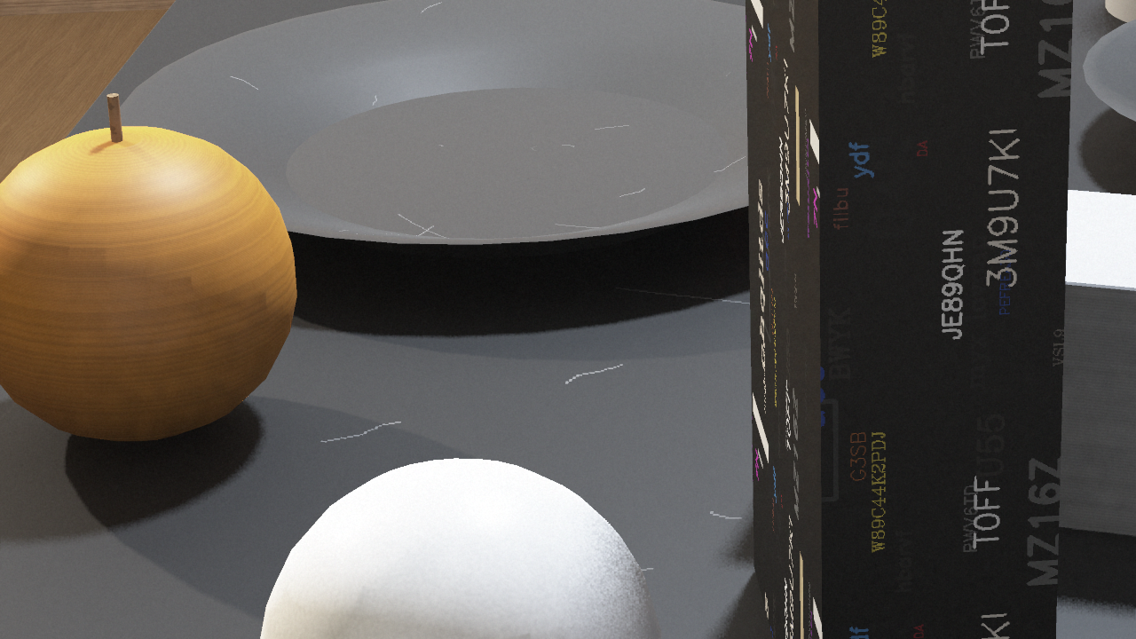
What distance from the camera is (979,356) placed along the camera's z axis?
0.492 meters

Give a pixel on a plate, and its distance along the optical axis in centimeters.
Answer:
(477, 120), 85.8 centimeters

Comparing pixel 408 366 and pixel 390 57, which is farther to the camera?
pixel 390 57

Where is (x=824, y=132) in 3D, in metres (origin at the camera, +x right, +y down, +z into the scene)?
(0.039, -0.029, 0.476)

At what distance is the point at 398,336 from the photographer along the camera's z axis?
729mm

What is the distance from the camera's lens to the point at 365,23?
90.0 cm

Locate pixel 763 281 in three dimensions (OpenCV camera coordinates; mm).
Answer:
(36, -7, 565)

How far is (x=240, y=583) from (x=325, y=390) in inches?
3.67

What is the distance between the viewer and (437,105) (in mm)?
871

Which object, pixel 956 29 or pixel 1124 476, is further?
pixel 1124 476

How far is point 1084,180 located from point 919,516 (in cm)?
32.2

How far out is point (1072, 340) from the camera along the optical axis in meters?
0.608

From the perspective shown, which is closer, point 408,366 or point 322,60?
point 408,366

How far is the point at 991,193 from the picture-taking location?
1.579ft

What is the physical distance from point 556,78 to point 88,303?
268 millimetres

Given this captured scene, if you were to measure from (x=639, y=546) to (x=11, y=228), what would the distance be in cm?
14.8

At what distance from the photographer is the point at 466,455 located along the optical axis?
0.667 metres

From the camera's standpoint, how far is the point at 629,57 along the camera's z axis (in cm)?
88.5
